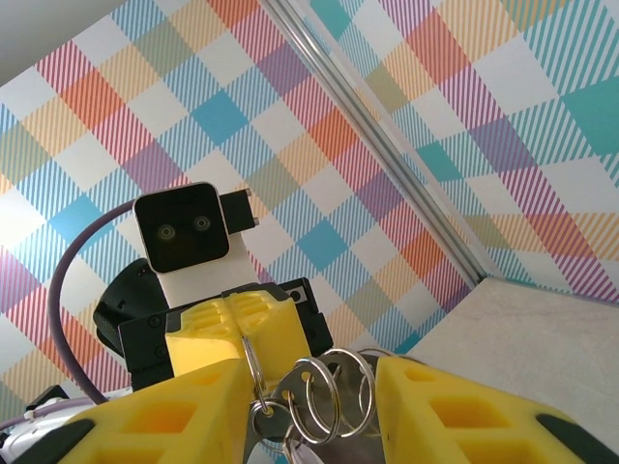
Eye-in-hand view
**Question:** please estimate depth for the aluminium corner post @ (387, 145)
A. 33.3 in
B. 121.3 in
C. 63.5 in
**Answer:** A. 33.3 in

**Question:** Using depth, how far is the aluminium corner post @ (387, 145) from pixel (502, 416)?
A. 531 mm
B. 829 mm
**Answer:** B. 829 mm

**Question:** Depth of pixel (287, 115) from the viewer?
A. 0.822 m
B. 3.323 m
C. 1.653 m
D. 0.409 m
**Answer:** A. 0.822 m

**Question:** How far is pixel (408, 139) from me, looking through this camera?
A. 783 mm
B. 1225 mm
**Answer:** A. 783 mm

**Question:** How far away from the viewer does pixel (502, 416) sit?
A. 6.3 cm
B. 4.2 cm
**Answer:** A. 6.3 cm

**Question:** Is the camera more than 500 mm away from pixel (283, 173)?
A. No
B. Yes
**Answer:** B. Yes

